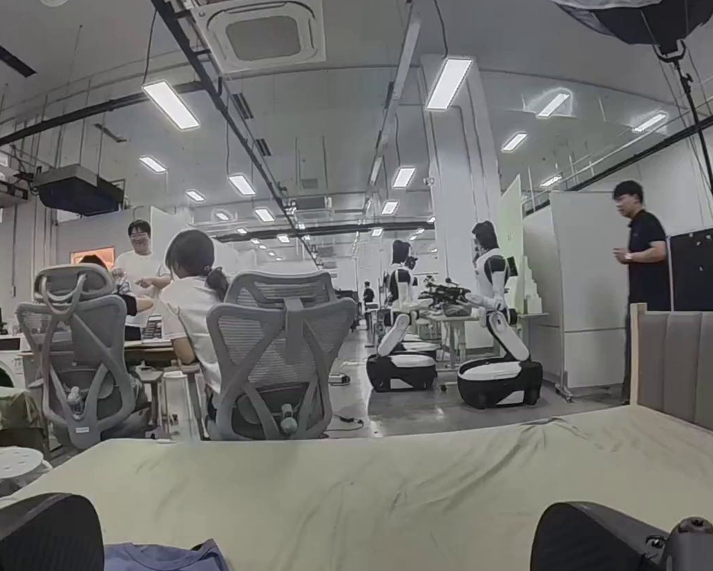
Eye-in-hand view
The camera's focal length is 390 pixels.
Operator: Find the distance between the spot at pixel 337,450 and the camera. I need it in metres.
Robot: 1.106 m
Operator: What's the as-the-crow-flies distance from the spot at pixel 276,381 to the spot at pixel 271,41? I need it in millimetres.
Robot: 3064 mm
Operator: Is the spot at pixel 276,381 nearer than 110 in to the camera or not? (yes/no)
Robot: Yes
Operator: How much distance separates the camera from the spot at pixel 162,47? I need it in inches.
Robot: 184.2 in
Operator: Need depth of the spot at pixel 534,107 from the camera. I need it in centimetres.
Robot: 709.3 cm
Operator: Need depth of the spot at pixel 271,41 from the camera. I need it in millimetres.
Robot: 3018 mm
